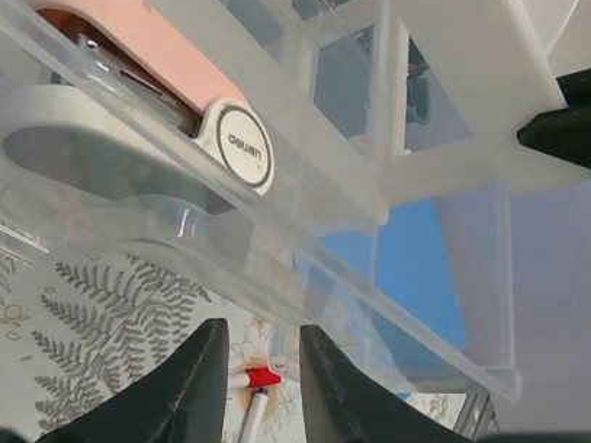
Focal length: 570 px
Q: Roughly how far is point column 234, row 394 from point column 66, row 419 in the actual scene? (in centimeters)
A: 12 cm
Q: By how much does the camera's distance to point column 132, row 275 exceed its distance to point column 437, row 185? (in centimeters)
A: 5 cm
Q: If you measured straight from point column 159, row 179 to point column 437, row 185 with a ruler, what would you get? (in centimeters)
A: 16 cm
Q: Is point column 366, row 385 in front of point column 311, row 334, as seen from the camera?
A: yes
Q: Which is farther away in this picture, point column 66, row 419 or point column 159, row 179?
A: point column 66, row 419
Q: What is the depth value of point column 234, row 394? (in centimeters)
A: 36 cm
Q: Kindly provide the distance between point column 311, row 334 and point column 366, row 385. (in centimeters)
A: 3 cm
